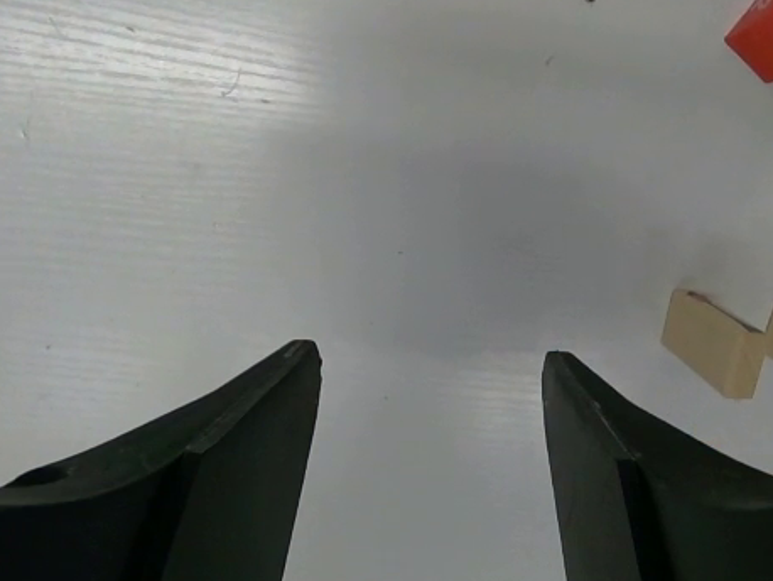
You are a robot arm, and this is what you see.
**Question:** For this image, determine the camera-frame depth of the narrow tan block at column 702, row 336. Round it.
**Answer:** About 30 cm

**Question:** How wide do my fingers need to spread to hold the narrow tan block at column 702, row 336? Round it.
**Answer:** About 3 cm

